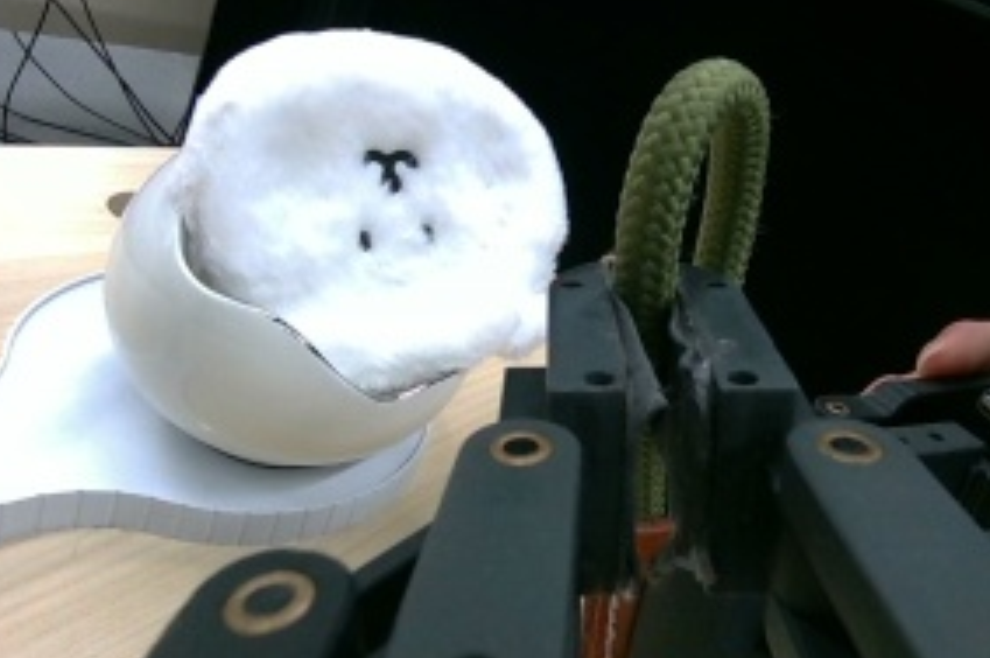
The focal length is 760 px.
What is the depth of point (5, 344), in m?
0.274
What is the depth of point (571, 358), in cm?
8.3
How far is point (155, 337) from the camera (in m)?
0.233
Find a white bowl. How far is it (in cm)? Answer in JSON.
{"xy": [229, 362], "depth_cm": 22.8}
